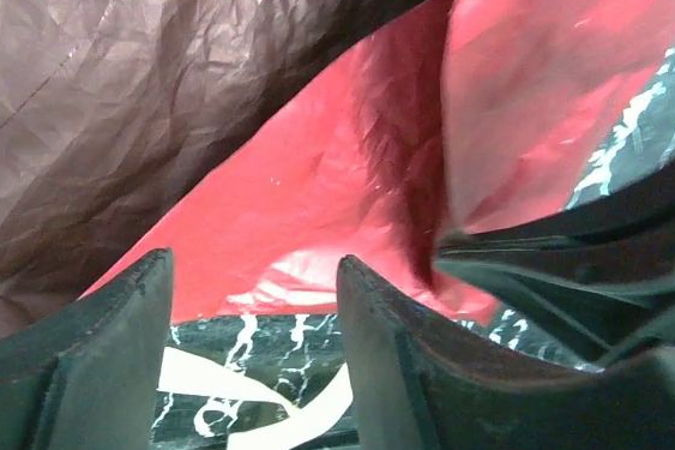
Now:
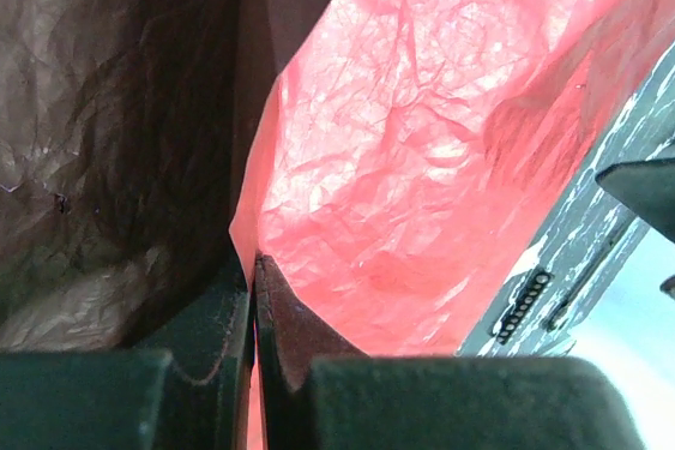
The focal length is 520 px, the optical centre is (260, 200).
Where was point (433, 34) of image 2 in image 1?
out of view
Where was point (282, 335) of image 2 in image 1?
on the gripper
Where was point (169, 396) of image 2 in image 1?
on the gripper
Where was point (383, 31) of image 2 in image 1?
out of view
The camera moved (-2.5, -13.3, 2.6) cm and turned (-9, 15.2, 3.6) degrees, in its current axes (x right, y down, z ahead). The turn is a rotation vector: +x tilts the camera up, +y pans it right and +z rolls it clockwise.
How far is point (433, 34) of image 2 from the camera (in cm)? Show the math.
Same point in image 1: out of view, so can't triangulate
Depth by eye ≈ 15.7 cm
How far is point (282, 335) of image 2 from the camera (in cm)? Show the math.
Same point in image 1: it moves with the camera, so can't triangulate
Depth by eye ≈ 8.6 cm
